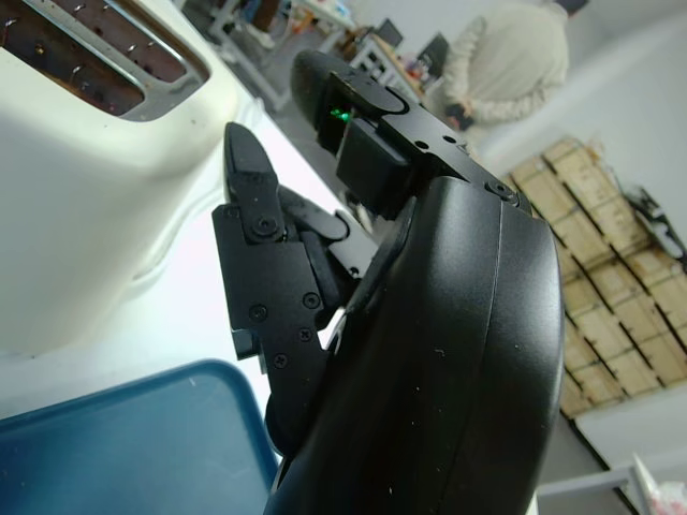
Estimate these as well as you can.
Looking through the camera, the point at (217,302) is about 11 inches away.
Ranking the point at (180,427) and the point at (587,89) by depth, the farther comes out as the point at (587,89).
The additional distance from the camera to the point at (603,346), beyond the point at (112,259), is 98 inches.
Comparing how far the point at (67,289) and the point at (221,486) are from the camera, the farther is the point at (221,486).
